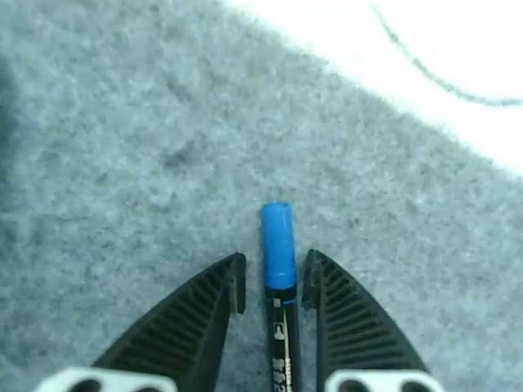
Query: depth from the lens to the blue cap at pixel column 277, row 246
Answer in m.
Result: 0.112 m
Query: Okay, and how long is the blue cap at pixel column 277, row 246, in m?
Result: 0.027 m
